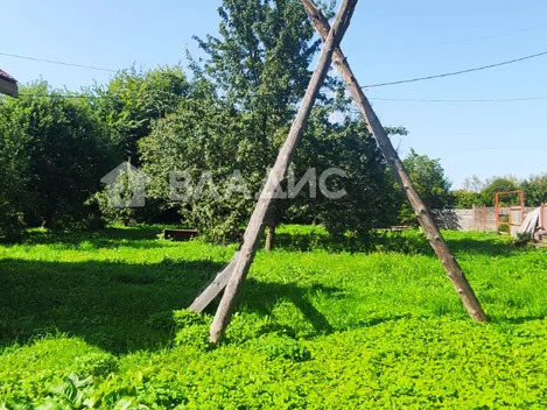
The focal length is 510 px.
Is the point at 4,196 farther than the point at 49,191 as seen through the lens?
No

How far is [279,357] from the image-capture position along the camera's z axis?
518 centimetres

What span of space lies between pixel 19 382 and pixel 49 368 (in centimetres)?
55

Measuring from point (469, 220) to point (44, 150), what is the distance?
22379mm

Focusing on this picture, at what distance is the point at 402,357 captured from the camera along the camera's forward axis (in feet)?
17.3

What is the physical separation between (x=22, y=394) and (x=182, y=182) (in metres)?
12.6

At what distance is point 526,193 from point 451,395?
42935 mm

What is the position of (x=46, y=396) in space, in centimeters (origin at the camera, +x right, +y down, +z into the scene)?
(-139, 117, 303)

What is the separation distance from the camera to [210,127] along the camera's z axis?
14405 millimetres

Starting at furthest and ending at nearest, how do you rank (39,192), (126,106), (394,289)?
1. (126,106)
2. (39,192)
3. (394,289)

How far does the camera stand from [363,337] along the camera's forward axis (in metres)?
5.91

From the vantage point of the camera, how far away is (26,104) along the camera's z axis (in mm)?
18538

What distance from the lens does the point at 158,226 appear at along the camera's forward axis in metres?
21.3

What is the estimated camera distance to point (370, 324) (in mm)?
6575

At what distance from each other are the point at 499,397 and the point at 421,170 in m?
24.0

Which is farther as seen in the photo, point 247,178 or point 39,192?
point 39,192

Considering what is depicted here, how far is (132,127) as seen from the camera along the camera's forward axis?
78.4 ft

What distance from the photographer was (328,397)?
4.11m

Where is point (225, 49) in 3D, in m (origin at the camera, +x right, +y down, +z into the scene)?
(-1.47, -4.66, 14.88)

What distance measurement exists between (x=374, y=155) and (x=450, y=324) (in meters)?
8.97

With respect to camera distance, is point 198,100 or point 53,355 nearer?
point 53,355

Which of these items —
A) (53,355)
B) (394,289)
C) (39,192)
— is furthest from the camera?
(39,192)

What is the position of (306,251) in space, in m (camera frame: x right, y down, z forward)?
(0.89, 1.32, 15.10)
